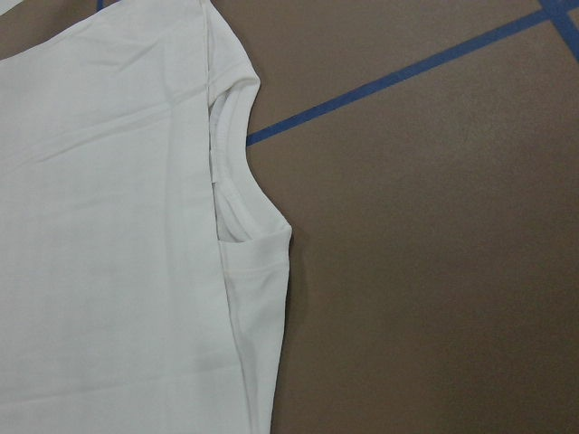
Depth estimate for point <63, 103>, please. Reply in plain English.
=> Roughly 45.8 centimeters from the viewpoint.
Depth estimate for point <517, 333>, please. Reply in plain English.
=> Roughly 21.7 centimeters from the viewpoint.
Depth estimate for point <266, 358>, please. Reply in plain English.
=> Roughly 26.3 centimeters from the viewpoint.
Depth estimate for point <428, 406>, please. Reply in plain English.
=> Roughly 22.1 centimeters from the viewpoint.
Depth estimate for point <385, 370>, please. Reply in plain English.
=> Roughly 23.6 centimeters from the viewpoint.
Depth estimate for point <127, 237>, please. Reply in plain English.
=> Roughly 34.5 centimeters from the viewpoint.
